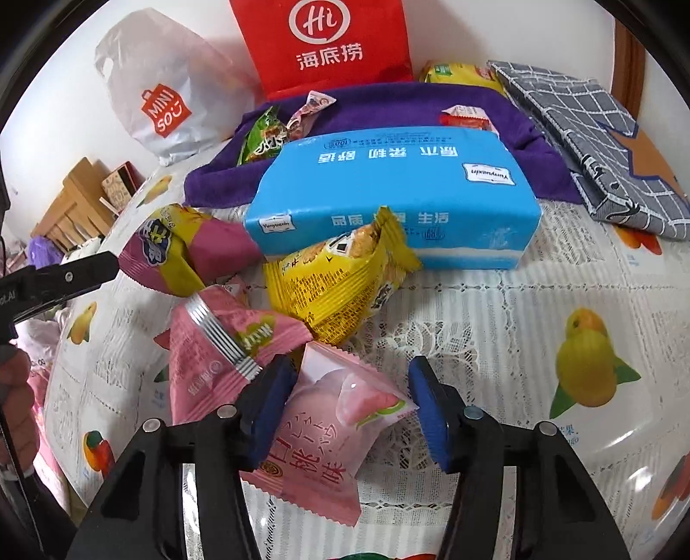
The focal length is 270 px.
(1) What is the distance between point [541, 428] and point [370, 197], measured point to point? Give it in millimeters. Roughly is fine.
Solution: 116 millimeters.
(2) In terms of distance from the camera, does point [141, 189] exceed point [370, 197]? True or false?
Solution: True.
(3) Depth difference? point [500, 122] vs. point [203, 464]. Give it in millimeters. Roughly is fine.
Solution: 170 millimeters.
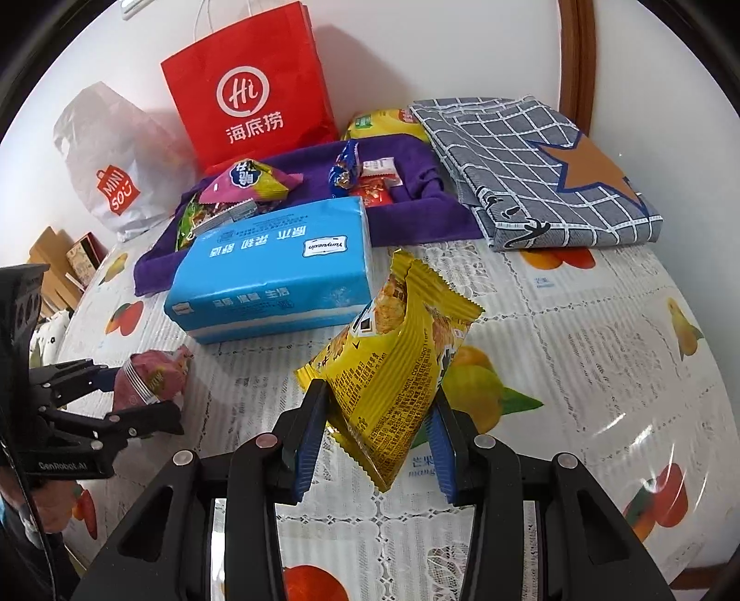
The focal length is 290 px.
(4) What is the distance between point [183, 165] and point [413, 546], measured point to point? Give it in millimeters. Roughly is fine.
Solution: 570 millimeters.
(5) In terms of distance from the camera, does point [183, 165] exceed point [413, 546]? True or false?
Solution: True.
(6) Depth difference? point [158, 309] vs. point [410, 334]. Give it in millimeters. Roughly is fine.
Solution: 165 millimeters.
